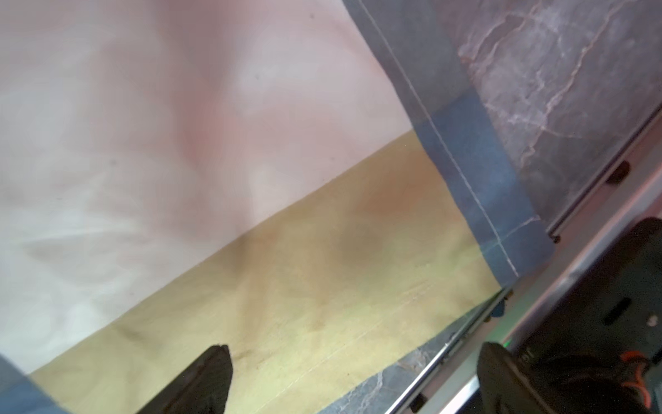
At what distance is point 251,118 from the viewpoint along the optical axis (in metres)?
0.107

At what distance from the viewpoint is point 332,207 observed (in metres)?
0.119

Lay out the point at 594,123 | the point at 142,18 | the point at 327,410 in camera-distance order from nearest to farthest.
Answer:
the point at 142,18 < the point at 594,123 < the point at 327,410

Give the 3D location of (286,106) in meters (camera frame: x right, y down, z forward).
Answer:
(-0.016, -0.035, 0.106)

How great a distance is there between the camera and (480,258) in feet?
0.421

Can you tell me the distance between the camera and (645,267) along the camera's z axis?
0.117 m

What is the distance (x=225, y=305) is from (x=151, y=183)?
5.6 cm

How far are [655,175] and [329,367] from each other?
6.77 inches

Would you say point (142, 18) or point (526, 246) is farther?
point (526, 246)

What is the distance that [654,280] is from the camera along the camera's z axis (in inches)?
4.68

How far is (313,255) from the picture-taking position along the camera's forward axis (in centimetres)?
12.4

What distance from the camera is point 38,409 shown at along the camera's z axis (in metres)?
0.131

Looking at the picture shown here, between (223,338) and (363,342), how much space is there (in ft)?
0.213

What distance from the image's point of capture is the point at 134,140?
10.5 centimetres

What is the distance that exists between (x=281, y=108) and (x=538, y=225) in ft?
0.414

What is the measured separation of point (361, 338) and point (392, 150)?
0.276 feet

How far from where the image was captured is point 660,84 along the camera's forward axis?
11.3cm

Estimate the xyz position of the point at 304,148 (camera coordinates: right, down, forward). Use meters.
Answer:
(-0.010, -0.021, 0.111)

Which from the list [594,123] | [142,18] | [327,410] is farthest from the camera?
[327,410]

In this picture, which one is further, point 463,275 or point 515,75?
point 463,275

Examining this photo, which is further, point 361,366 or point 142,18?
point 361,366

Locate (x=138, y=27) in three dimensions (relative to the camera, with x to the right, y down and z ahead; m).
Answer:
(-0.063, -0.055, 0.097)

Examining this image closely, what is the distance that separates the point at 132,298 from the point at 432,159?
13.6 cm
